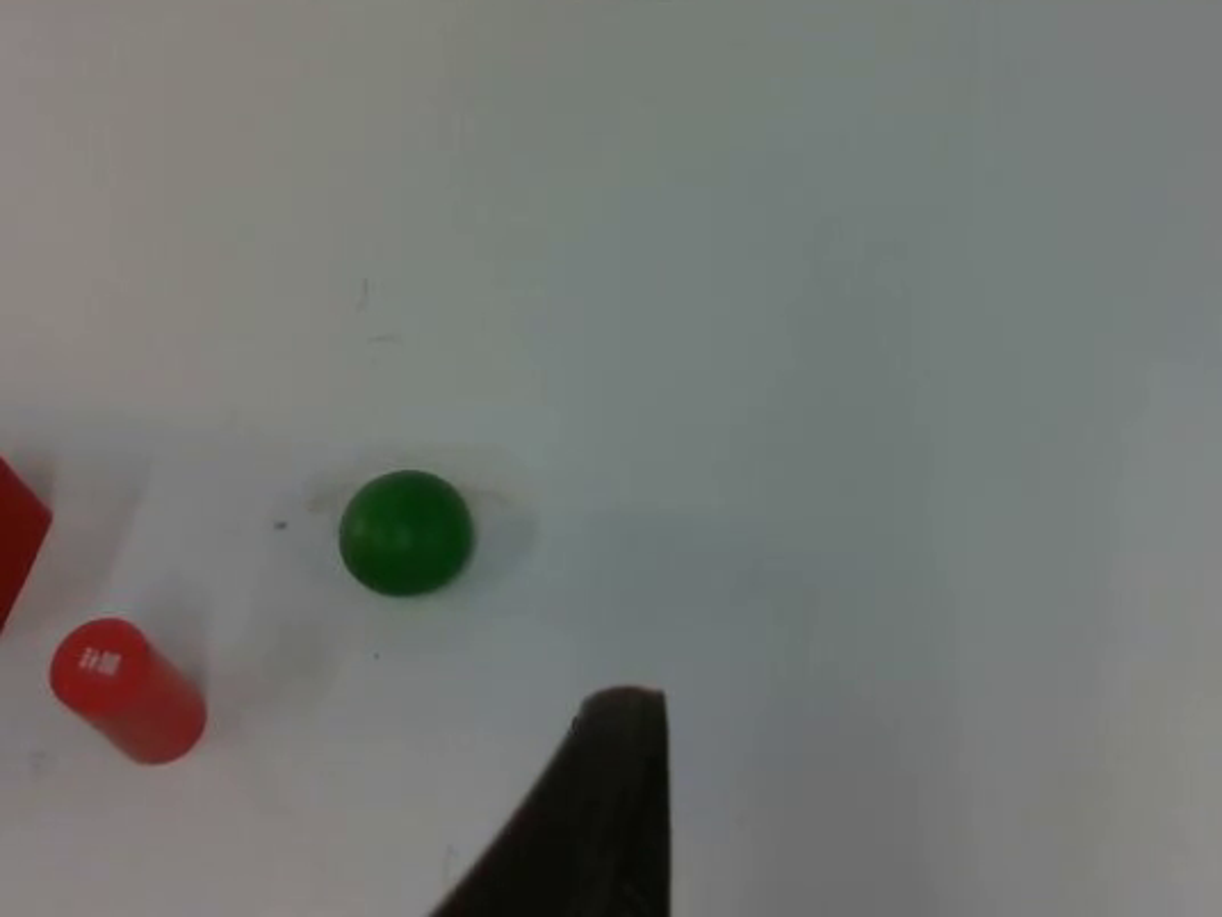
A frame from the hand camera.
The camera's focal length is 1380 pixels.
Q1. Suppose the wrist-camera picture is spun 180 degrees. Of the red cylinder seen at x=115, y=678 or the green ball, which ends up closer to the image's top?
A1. the red cylinder

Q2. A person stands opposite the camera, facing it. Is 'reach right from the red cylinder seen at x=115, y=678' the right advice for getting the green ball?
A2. no

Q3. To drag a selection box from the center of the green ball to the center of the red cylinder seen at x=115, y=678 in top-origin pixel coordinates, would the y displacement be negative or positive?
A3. positive

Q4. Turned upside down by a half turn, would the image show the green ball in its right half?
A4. yes

